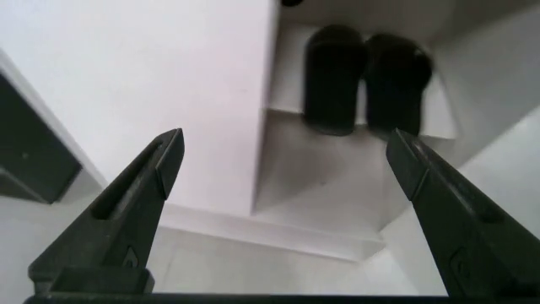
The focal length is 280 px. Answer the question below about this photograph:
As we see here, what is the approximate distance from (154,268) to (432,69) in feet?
1.933

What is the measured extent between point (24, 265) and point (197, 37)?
2.140 ft

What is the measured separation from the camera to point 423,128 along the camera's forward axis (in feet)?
1.129

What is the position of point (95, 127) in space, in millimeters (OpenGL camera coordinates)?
(-207, 29, -327)

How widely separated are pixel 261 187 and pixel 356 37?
0.308 meters

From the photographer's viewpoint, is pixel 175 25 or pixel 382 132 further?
pixel 382 132

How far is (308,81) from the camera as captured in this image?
0.353m

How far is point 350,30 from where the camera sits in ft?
1.281

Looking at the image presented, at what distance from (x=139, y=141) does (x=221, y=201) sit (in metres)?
0.172

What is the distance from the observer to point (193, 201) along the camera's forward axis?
0.475 m

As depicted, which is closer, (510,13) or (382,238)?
(510,13)

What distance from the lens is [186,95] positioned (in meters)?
0.265

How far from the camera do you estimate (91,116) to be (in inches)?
12.32

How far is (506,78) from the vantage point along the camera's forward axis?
0.292 m

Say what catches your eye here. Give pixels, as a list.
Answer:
- black slippers (367, 79)

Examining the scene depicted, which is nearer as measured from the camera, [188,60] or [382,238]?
[188,60]

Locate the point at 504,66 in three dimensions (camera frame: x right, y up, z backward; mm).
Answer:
(255, 92, -298)

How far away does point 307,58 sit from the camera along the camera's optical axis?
1.191ft
